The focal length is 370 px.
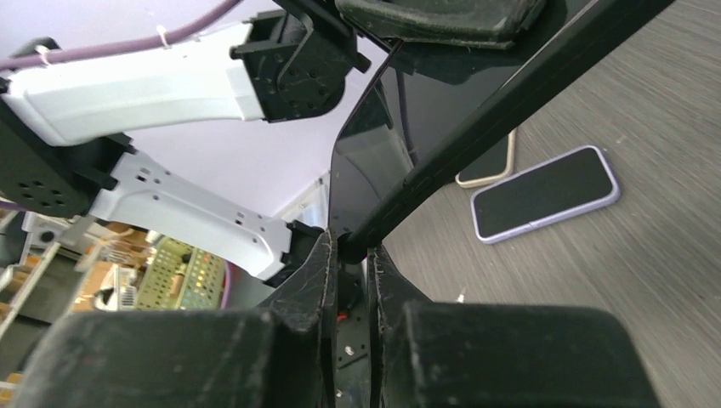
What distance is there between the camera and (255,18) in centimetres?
26.9

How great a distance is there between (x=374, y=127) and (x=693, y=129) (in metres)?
0.380

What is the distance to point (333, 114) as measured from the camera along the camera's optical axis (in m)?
0.695

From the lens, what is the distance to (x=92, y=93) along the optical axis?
10.34 inches

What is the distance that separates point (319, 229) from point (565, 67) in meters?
0.437

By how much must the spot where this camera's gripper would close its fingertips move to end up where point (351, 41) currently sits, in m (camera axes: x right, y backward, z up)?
(-0.004, -0.099, 0.128)

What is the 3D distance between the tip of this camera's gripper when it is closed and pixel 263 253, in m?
0.294

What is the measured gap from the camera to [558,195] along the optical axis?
39.6 cm

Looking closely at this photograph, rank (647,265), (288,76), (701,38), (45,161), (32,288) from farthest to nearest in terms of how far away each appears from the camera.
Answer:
1. (32,288)
2. (701,38)
3. (647,265)
4. (45,161)
5. (288,76)

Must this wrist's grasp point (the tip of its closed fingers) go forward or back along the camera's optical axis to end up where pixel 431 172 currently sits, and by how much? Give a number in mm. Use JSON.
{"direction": "back", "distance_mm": 54}

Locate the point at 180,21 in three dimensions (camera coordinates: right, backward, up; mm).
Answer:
(-275, -549, 277)

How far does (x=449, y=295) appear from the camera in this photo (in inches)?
17.15

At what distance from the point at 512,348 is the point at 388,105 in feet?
0.362

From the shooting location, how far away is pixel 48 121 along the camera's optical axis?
27.6cm

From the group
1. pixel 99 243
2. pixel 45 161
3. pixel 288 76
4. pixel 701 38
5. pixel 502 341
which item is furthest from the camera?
pixel 99 243

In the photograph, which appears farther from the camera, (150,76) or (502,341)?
(150,76)

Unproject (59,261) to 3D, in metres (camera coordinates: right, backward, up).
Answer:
(-2.771, -3.319, -0.513)

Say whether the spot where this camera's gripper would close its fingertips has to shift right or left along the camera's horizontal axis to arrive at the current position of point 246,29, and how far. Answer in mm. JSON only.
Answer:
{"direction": "left", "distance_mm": 80}

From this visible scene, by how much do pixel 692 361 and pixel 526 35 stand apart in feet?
1.050

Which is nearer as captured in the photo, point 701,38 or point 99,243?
point 701,38

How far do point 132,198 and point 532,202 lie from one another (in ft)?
1.367

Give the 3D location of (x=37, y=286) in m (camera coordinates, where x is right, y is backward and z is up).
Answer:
(-2.747, -3.077, -0.684)

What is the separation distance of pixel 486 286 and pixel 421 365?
0.408 m

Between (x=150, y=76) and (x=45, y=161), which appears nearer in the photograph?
(x=150, y=76)

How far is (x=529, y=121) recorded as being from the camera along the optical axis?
19.20 inches

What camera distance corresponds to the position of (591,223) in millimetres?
368

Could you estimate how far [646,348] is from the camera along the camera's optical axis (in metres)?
0.290
